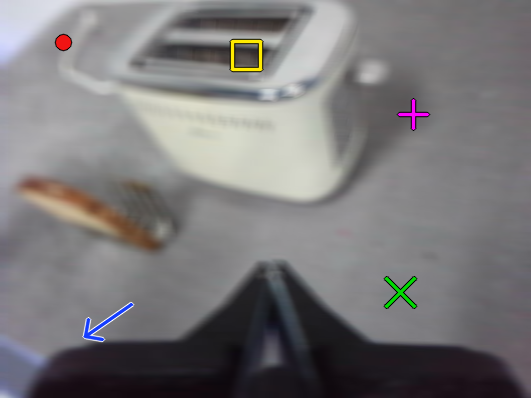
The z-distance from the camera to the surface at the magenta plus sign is 19.5 in.
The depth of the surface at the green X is 14.6 in.
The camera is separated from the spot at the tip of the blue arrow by 16.9 in.
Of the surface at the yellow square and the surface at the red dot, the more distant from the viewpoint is the surface at the red dot.
